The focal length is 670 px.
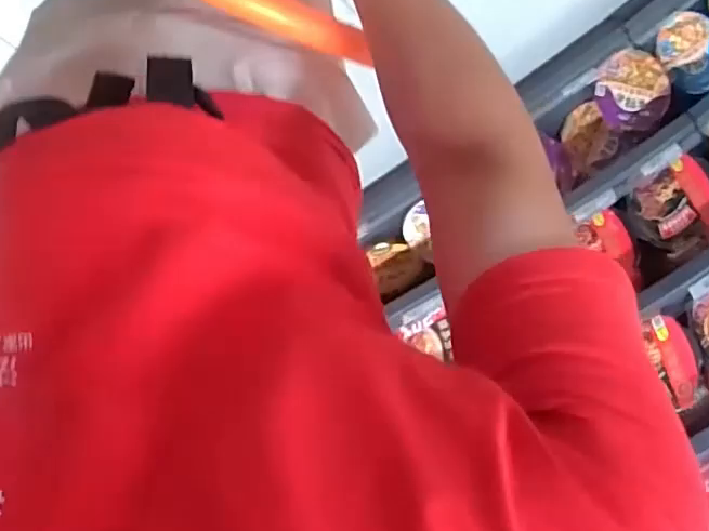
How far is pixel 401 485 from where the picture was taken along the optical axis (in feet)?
0.729

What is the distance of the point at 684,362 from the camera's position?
1.075 m

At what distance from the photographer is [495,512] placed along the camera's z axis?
0.218 meters

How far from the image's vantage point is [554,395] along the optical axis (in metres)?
0.261

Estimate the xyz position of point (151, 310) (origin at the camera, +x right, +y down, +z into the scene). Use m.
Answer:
(-0.088, 0.021, 0.283)

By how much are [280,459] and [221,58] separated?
0.412 m

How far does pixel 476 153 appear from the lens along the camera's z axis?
1.274ft

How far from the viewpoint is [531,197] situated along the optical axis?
37.4 cm

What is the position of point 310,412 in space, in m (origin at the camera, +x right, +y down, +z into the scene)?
(-0.015, 0.054, 0.242)

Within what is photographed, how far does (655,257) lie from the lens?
5.037 ft

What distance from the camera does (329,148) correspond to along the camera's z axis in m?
0.540

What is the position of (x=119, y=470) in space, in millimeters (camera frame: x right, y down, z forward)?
(-77, 72, 211)

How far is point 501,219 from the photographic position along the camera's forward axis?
367 millimetres
